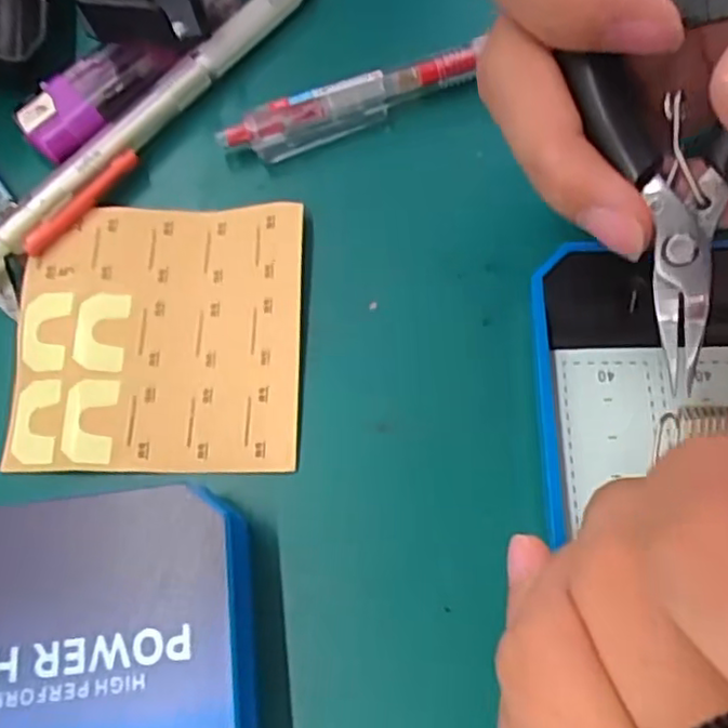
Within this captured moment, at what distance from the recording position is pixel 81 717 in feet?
0.502

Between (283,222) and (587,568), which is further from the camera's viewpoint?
(283,222)

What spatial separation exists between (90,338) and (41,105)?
7.7 centimetres

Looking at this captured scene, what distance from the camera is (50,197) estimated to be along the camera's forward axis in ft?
0.685

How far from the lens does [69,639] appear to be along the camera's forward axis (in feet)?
0.521

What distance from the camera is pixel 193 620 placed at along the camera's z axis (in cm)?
15.9

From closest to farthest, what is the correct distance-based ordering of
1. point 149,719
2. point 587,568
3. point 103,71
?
point 587,568, point 149,719, point 103,71

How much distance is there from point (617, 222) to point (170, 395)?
125 millimetres

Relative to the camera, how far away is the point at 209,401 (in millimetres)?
196

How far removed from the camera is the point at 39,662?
0.517 ft

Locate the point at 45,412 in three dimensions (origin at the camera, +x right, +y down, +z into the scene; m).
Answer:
(-0.087, 0.013, 0.197)

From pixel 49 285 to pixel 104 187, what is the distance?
3.4 cm

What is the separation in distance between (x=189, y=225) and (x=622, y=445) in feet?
0.455

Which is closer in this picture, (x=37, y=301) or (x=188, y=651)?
(x=188, y=651)

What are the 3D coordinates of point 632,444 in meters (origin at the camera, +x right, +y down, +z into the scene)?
(0.069, 0.021, 0.178)

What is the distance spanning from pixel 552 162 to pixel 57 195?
14.4cm

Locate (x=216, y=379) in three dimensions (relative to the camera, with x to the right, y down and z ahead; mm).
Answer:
(-41, 4, 198)

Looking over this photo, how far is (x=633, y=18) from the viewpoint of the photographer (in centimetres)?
13.2

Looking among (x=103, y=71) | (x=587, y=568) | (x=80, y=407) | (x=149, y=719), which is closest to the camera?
(x=587, y=568)

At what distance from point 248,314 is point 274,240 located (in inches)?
0.91

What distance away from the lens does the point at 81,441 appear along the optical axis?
192mm

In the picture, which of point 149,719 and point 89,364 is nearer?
point 149,719

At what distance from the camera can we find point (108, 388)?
0.647 feet
